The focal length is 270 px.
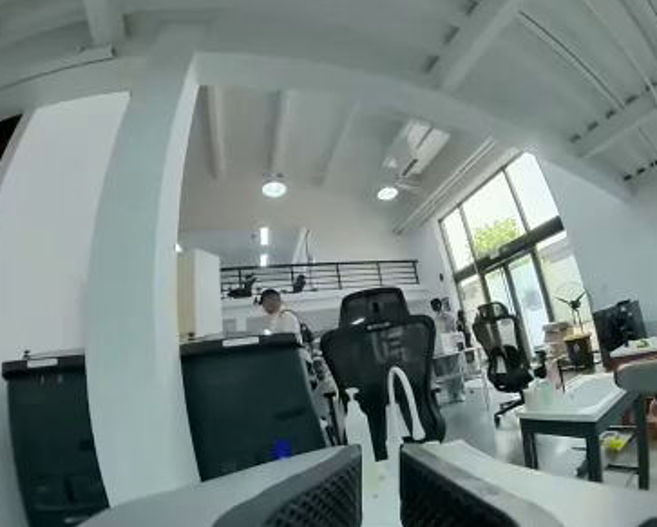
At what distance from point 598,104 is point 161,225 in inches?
135.50

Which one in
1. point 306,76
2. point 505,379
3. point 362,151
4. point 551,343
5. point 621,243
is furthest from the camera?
point 362,151

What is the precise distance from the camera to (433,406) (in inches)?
44.07

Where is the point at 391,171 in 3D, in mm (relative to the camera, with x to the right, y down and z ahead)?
(1619, -2503, 7140)

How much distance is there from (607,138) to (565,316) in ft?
11.203

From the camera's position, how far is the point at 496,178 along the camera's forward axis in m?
5.560

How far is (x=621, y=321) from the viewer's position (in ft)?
8.111

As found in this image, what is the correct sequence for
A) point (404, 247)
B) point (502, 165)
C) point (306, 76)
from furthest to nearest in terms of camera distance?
point (404, 247)
point (502, 165)
point (306, 76)

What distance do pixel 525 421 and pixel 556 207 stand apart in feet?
16.156

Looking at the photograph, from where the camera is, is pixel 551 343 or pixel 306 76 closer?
pixel 306 76

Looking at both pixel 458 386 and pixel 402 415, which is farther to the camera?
pixel 458 386

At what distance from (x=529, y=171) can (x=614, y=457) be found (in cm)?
572.6

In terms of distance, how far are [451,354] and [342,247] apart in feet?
14.756

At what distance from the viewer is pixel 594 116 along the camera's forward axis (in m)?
1.874

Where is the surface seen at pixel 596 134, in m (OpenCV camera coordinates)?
(2.724, -1.552, 2.019)

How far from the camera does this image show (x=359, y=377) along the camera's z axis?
3.788 feet

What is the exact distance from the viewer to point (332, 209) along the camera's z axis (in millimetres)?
7302

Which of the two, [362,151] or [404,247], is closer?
[362,151]

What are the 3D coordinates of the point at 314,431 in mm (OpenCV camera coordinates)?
(-79, 672, 975)

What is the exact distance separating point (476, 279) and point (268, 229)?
16.793ft

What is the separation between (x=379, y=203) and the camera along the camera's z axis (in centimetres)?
772.5

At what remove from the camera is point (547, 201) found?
4.359 metres

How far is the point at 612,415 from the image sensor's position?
0.628 m
